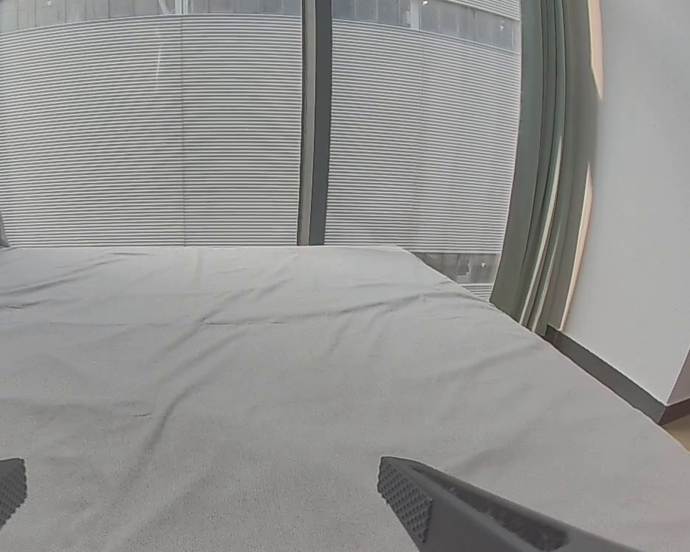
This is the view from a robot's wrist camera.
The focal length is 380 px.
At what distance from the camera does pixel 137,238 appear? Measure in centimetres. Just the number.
138.4

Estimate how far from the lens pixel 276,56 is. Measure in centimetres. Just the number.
140.5

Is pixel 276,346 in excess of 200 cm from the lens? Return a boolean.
False

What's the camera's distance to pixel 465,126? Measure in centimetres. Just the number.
166.7

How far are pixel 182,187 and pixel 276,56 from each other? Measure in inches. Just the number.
26.1

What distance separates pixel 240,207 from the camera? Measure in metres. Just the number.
1.525

